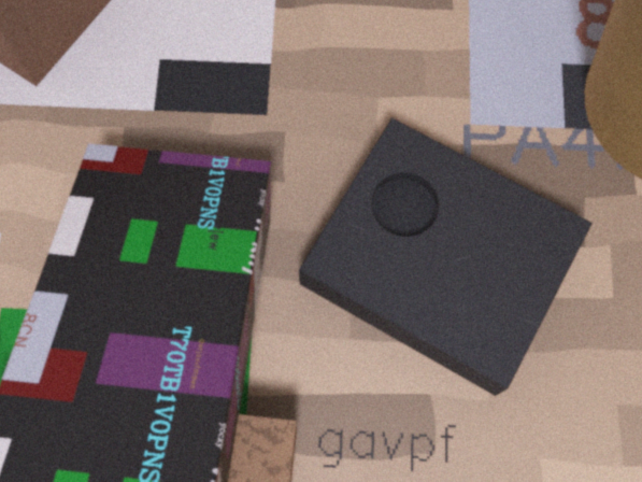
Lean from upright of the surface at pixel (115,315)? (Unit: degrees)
Approx. 69 deg.
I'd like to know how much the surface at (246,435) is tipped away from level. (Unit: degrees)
Approx. 0 deg.
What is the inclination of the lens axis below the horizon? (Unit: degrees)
Approx. 73 deg.
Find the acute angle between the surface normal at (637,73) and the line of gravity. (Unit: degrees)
Approx. 83 deg.
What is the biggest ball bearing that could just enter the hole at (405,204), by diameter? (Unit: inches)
Approx. 0.8 inches.
